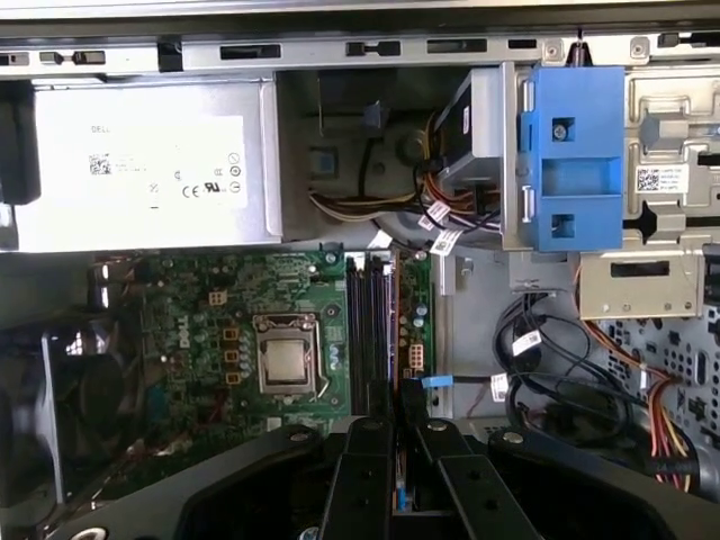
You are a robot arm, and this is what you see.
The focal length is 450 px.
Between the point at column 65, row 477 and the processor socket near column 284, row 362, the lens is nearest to the point at column 65, row 477.
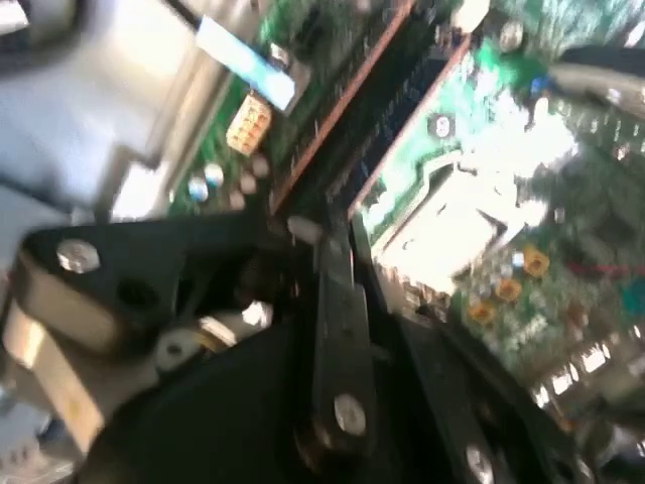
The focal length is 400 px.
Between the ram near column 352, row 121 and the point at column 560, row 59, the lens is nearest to the point at column 560, row 59.
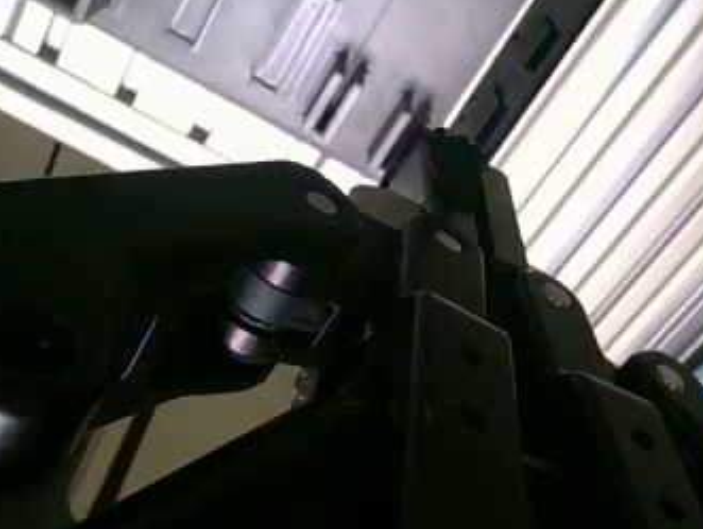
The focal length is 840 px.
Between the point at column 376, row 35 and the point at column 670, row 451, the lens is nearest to the point at column 670, row 451.
